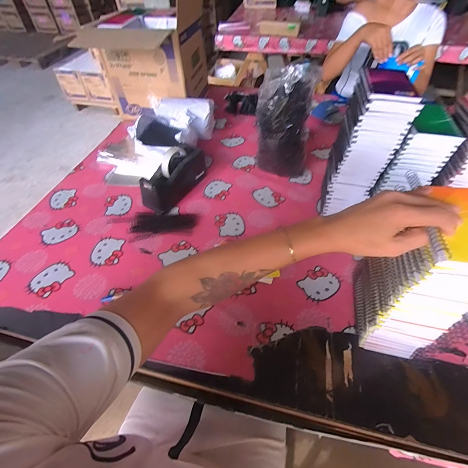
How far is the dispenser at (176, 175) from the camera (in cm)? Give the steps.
Edge pixels: (200, 148), (144, 206)
True size ≈ 21.6 cm
Size in the image = √((200 - 144)² + (206 - 148)²) = 81 px
Focal length ≈ 260 px
Depth = focal length · true size / size in the image = 260 · 21.6 / 81 = 69.3 cm
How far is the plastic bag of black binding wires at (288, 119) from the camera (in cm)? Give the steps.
Edge pixels: (298, 61), (277, 175)
True size ≈ 30.7 cm
Size in the image = √((298 - 277)² + (175 - 61)²) = 116 px
Depth = focal length · true size / size in the image = 260 · 30.7 / 116 = 68.8 cm
